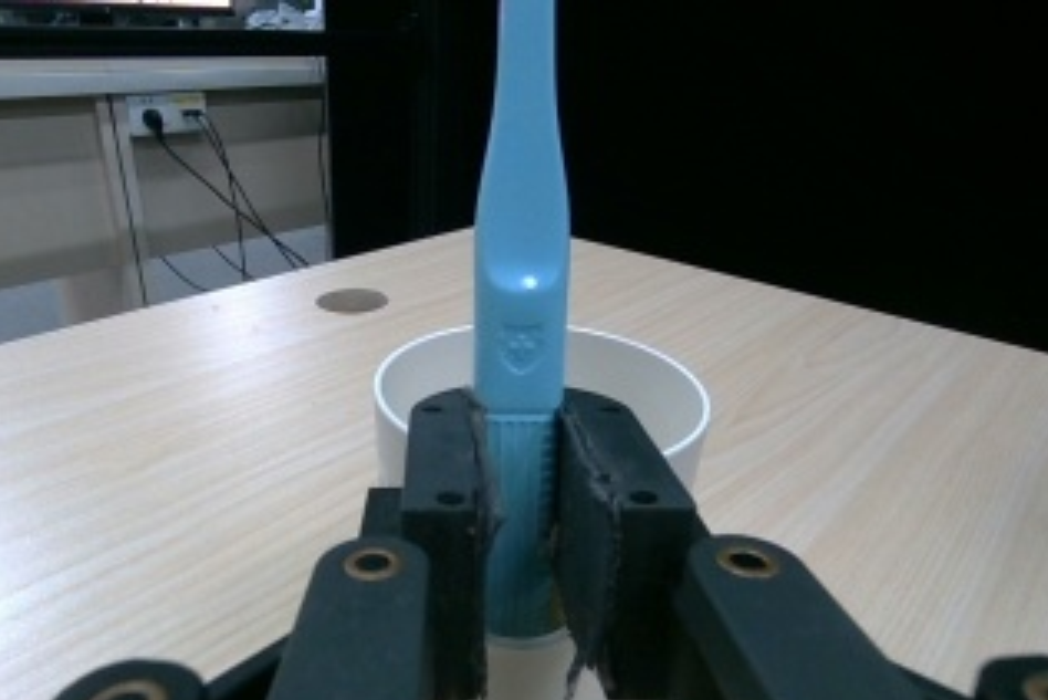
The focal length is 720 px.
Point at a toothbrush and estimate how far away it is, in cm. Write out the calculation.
Pixel: (522, 204)
Edges: (475, 318), (565, 318)
Size in pixels = 565 − 475 = 90 px
Actual size ≈ 1.2 cm
Depth = focal length × actual size / size in pixels = 720 × 1.2 / 90 = 9.6 cm
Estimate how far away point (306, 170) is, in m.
1.643
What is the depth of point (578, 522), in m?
0.089
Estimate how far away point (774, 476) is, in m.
0.308
